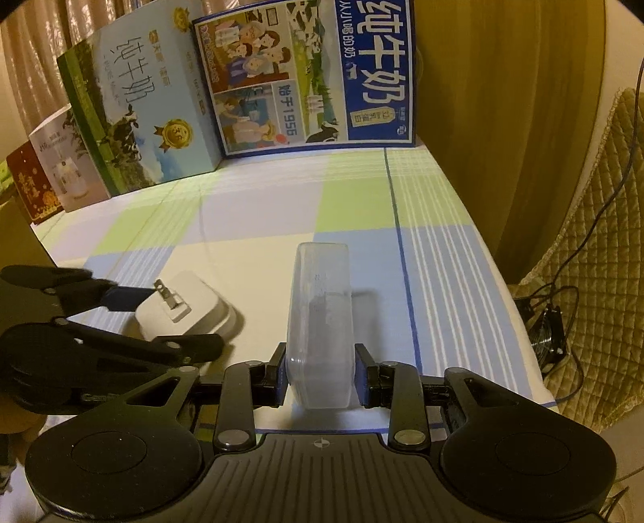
Operator: Compare point (408,392) with point (411,284): which one is closer to the camera? Answer in a sentence.
Robot: Comparing point (408,392) with point (411,284), the nearer to the camera is point (408,392).
Operator: How much further away from here is point (174,167) than point (151,223)? Answer in a sentence.
Robot: The depth gap between point (151,223) and the farther point (174,167) is 5.7 cm.
Operator: I'd like the distance from the camera to point (387,156). Tell me briefly.
Robot: In camera coordinates, point (387,156) has a depth of 36.9 cm.
Operator: Need depth of point (404,56) from the camera. Tell me briefly.
Robot: The z-distance from the camera to point (404,56) is 29.0 cm.
Operator: Can you tell how far point (346,49) is from the camera? Tell me briefly.
Robot: The camera depth at point (346,49) is 29.3 cm.
Operator: Any idea how far point (151,223) is from point (387,156)? Tell me briefly.
Robot: Between point (151,223) and point (387,156), the distance is 31.3 cm.
